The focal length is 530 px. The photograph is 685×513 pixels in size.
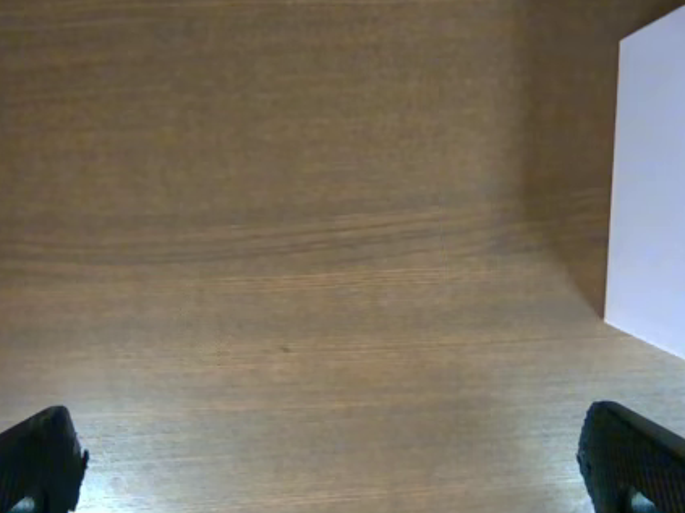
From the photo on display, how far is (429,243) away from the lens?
0.36 meters

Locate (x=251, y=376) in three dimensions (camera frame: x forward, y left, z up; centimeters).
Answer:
(37.1, 6.4, -8.4)

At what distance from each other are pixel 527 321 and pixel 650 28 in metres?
0.20

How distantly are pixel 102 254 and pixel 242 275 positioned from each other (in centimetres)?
9.8

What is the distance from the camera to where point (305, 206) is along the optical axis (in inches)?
14.10

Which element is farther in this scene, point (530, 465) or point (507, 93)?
point (530, 465)

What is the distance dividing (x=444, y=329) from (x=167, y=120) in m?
0.24

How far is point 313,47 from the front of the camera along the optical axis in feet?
1.14

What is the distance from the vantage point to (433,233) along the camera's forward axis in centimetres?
35.9

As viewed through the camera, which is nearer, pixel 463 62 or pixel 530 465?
pixel 463 62

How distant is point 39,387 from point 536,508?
367 mm

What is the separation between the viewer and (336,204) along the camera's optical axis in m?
0.36

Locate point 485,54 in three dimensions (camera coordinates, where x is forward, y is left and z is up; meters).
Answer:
(0.346, -0.095, 0.134)

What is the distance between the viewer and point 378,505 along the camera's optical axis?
1.245 feet

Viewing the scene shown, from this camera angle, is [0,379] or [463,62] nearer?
[463,62]

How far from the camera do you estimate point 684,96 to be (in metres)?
0.28

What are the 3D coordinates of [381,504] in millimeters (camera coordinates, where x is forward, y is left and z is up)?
(379, -28, -178)

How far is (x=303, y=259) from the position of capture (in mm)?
362

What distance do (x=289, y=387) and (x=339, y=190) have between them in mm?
142

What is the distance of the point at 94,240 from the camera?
36.2 cm

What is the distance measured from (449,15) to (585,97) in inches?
4.18
